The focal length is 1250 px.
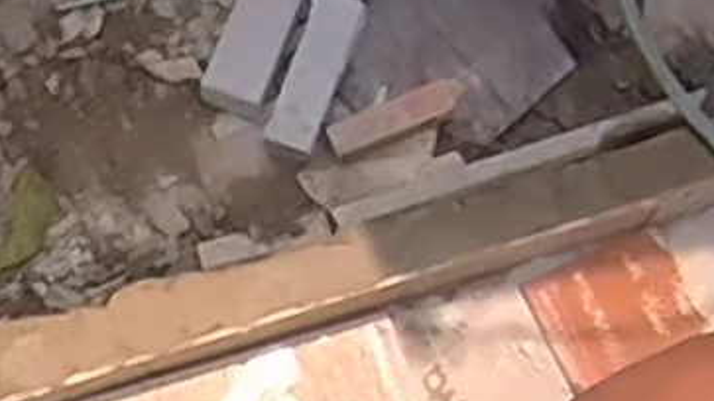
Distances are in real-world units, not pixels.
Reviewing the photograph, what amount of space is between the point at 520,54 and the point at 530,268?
27.9 centimetres

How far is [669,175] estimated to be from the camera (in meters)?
1.390

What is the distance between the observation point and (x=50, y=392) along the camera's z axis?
1.282 metres

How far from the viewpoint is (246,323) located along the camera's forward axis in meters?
1.306

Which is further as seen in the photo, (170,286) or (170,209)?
(170,209)

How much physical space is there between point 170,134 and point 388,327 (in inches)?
13.91

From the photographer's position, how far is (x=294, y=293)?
51.83 inches

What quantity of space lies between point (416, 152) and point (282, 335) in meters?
0.289

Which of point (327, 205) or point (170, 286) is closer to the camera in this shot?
point (170, 286)

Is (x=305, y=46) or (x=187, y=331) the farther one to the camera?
(x=305, y=46)

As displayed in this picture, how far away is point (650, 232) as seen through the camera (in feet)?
4.691

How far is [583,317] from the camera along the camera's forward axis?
1380 mm

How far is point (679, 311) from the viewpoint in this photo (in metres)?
1.386

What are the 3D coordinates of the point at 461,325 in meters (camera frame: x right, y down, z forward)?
(0.117, 0.140, 1.402)

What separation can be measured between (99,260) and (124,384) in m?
0.201

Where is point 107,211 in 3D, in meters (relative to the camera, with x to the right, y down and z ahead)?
(-0.295, 0.013, 1.474)

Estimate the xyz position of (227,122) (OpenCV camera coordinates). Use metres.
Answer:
(-0.154, -0.092, 1.480)

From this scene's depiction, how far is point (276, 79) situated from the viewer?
4.830ft

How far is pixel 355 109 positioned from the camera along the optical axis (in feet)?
4.991

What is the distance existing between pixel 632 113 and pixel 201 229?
1.745 ft

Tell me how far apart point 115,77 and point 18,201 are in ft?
0.611
